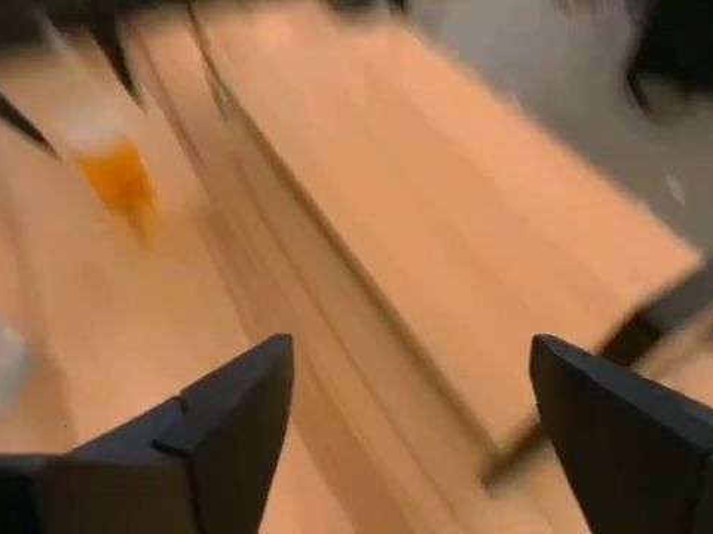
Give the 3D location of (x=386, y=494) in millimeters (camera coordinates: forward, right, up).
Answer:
(260, 17, -124)

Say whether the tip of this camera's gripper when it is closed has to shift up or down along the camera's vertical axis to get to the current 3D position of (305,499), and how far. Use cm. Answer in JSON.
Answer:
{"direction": "down", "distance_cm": 10.6}

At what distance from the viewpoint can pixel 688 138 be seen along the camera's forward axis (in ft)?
5.66

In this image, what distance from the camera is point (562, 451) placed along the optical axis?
0.09m

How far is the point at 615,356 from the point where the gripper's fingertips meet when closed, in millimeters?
63

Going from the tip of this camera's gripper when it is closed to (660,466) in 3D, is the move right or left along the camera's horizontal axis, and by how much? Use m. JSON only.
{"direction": "right", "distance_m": 0.027}

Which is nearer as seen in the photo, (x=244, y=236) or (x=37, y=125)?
(x=244, y=236)

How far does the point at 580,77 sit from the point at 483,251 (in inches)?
79.21

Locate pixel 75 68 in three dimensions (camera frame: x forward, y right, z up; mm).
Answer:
(498, -286, 202)

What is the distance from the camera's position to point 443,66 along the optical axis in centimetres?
42.9

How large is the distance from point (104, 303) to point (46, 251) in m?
0.07

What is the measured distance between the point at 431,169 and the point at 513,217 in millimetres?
68

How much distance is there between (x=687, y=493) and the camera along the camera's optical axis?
60mm

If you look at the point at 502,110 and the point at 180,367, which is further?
the point at 502,110

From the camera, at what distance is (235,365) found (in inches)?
3.47

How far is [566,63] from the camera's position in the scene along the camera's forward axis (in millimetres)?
2026

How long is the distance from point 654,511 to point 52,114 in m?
0.53

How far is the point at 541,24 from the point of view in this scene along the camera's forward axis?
222.4 centimetres

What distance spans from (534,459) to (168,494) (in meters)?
0.26

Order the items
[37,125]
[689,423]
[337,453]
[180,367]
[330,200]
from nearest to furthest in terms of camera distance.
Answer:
[689,423], [337,453], [180,367], [330,200], [37,125]

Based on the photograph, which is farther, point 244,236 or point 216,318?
point 244,236

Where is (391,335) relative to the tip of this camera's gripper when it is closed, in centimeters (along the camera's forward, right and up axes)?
(20.9, 0.9, -2.7)

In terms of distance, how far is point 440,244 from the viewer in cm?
30.8

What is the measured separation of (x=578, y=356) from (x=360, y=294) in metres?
0.25

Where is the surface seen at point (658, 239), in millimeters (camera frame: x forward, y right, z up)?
(311, 200, 18)

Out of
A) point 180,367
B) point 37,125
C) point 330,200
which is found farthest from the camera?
point 37,125

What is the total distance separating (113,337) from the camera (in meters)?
0.32
